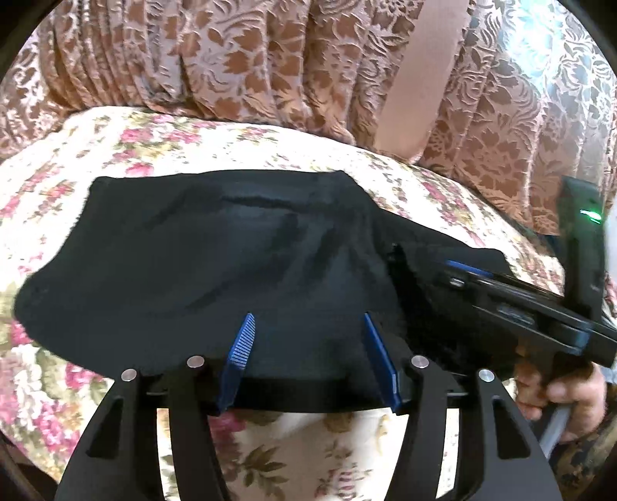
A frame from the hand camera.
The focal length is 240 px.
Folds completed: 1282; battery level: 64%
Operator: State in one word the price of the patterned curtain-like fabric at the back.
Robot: Unknown
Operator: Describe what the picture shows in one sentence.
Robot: A dark garment lies spread on floral bedding in front of shiny patterned brown fabric, with black gripper jaws in the foreground and a hand holding a similar black device on the right.
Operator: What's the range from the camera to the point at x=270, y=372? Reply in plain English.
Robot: It's roughly 0.138 metres from the lens.
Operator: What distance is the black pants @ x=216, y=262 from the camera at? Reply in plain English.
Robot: It's 0.181 metres away.
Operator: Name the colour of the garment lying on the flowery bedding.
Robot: The garment is black.
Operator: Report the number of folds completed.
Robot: 1282 folds have been completed.
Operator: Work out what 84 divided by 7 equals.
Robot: 84 divided by 7 equals 12.
